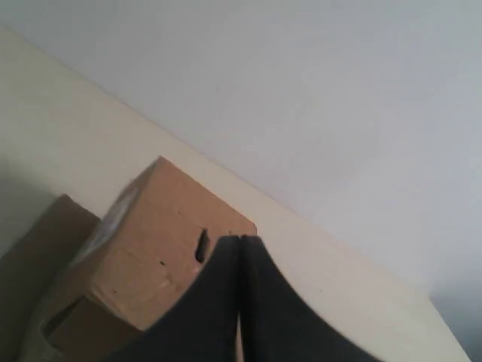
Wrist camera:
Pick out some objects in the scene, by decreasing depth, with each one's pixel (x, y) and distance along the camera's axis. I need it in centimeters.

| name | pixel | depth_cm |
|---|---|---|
| brown cardboard box | [29, 268] | 30.8 |
| brown cardboard box | [151, 245] | 26.8 |

